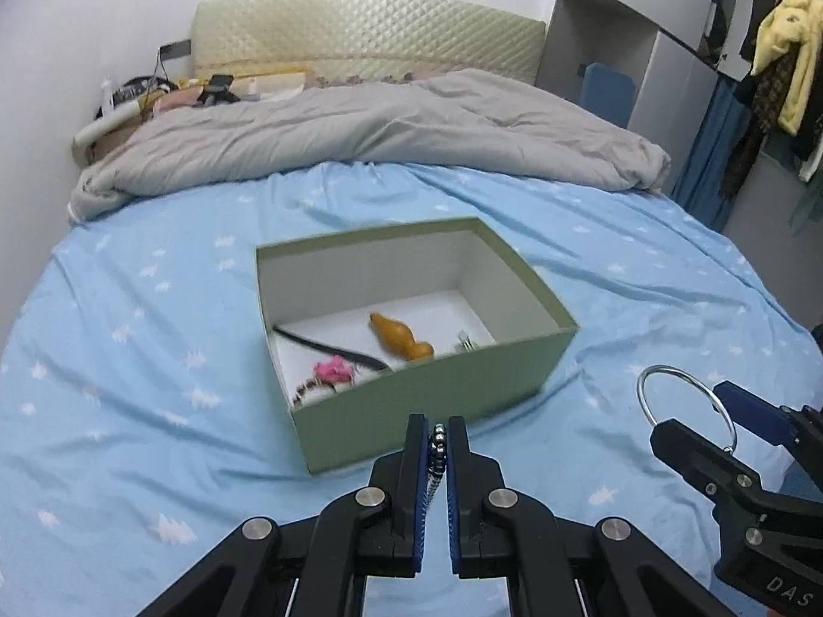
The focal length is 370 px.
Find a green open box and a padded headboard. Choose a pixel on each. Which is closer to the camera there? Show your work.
Green open box: at (443, 389), depth ≈ 27.0 cm
Padded headboard: at (366, 41), depth ≈ 128.5 cm
Compare the depths: 27.0 < 128.5
Closer to the camera: green open box
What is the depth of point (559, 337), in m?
0.295
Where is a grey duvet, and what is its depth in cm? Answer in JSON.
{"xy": [383, 128], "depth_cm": 67.7}
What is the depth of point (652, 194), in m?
0.954
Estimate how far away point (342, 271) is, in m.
0.366
